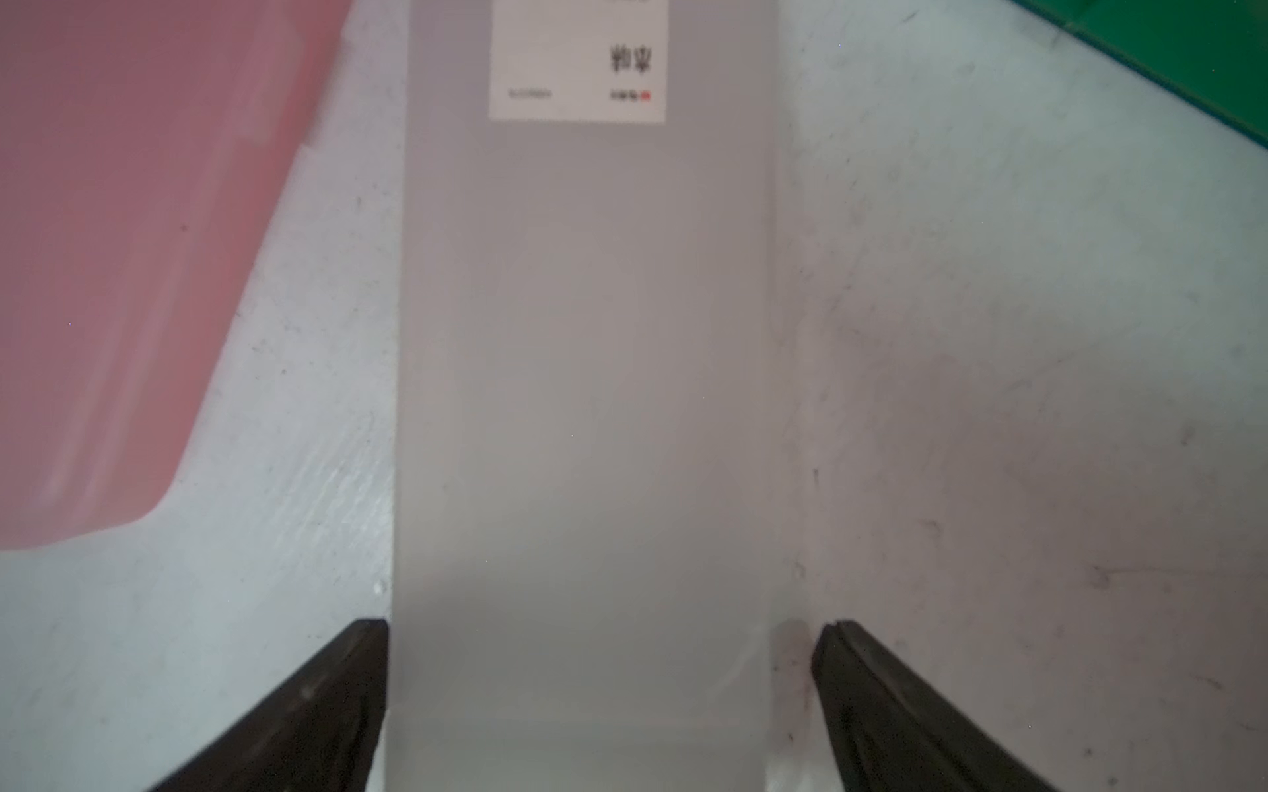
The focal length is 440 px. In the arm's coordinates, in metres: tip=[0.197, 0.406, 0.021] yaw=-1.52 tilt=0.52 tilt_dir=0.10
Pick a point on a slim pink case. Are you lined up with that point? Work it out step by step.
Slim pink case: pixel (160, 97)
Where the gripper would land: (623, 626)
Gap right in the picture: about -0.103 m
Gap up in the picture: about 0.112 m
Picture right, in the arm's axes = (cos(yaw), sin(yaw)) = (cos(-1.52), sin(-1.52)) = (0.051, -0.999)
Picture up, in the arm's axes = (-sin(yaw), cos(yaw)) = (0.999, 0.051)
Move = gap right * picture right + gap up * picture up = -0.103 * (0.051, -0.999) + 0.112 * (0.999, 0.051) = (0.107, 0.109) m
Goal = tip + move = (0.197, 0.406) + (0.107, 0.109) = (0.304, 0.515) m
Distance to move = sqrt(0.107^2 + 0.109^2) = 0.153 m
Lined up (within 0.02 m)? 0.153 >= 0.02, so no
